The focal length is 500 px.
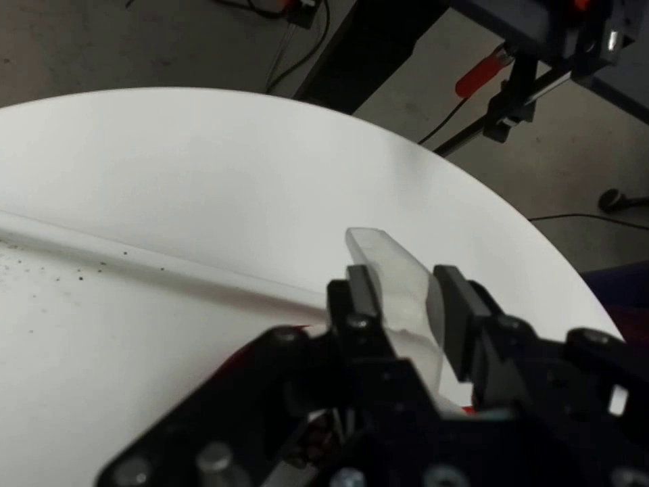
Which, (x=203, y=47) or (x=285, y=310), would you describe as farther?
(x=203, y=47)

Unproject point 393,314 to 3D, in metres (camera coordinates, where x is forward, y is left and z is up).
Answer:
(0.155, -0.021, -0.022)

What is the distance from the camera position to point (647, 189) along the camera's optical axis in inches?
72.35

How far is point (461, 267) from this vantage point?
44.9cm

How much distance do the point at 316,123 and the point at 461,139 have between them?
0.210m

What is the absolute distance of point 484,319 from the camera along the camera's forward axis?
134mm

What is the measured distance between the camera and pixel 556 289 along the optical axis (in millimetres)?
477

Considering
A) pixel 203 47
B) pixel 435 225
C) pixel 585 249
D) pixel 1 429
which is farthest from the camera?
pixel 585 249

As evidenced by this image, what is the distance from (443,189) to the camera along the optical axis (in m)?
0.457

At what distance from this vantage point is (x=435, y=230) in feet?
1.466

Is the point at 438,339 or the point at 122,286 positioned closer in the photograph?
the point at 438,339

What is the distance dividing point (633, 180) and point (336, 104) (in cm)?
159.1

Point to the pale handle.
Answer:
(387, 254)

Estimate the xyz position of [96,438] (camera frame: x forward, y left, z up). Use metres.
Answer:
(0.328, 0.153, -0.131)

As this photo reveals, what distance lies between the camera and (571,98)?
1775 mm

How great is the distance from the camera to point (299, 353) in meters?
0.118

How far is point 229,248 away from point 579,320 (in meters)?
0.337

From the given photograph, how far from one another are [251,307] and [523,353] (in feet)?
0.925
